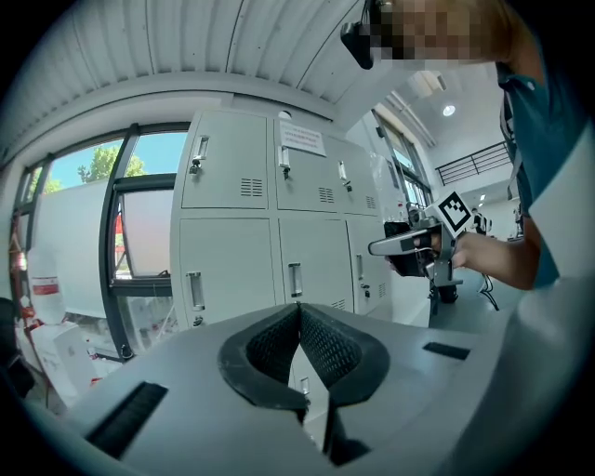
Give the depth of the surface at (230, 269) relative to the camera.

Roughly 37.4 centimetres

How far is the surface at (325, 132) away from the surface at (302, 179)?

Roughly 37.1 centimetres

The surface at (325, 132) or the surface at (284, 230): which one is nearer the camera?

The surface at (284, 230)

The surface at (305, 257) vs the surface at (243, 281): is the first one nearer the camera?

No

